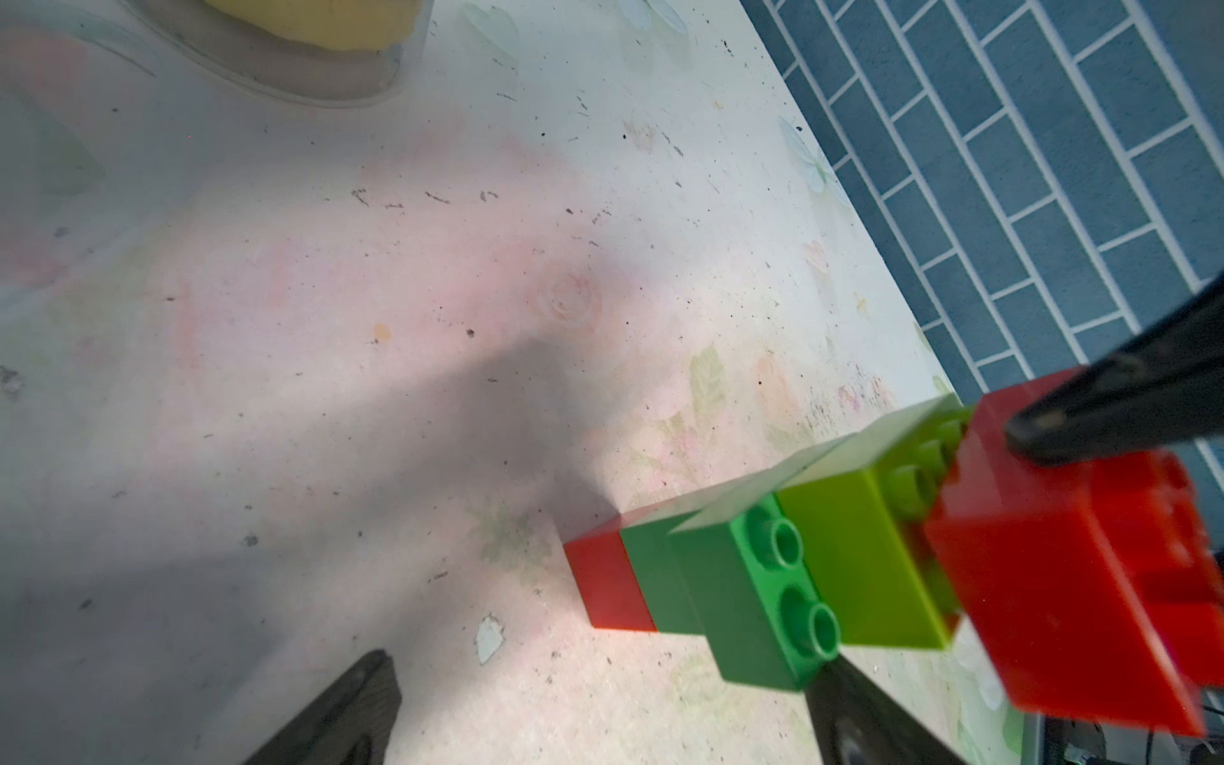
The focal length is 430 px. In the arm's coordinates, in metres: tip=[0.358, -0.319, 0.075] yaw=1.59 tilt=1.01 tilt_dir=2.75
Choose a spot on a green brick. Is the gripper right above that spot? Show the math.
Green brick: at (856, 503)
Spot straight below the gripper: (497, 640)
Error right in the image ≈ 0.024 m
Error up in the image ≈ 0.025 m
Image right, in the arm's axes = (cos(yaw), sin(yaw)) = (cos(1.59), sin(1.59)) = (-0.019, 1.000)
Image up, in the arm's axes = (-sin(yaw), cos(yaw)) = (-1.000, -0.019)
Move = error right · image right + error up · image up = 0.024 · (-0.019, 1.000) + 0.025 · (-1.000, -0.019) = (-0.025, 0.024) m
Target = tip + move = (0.358, -0.319) + (-0.025, 0.024) = (0.333, -0.295) m
Distance to move = √((-0.025)² + 0.024²) = 0.035 m
Lined up (within 0.02 m)? 0.035 ≥ 0.02, so no
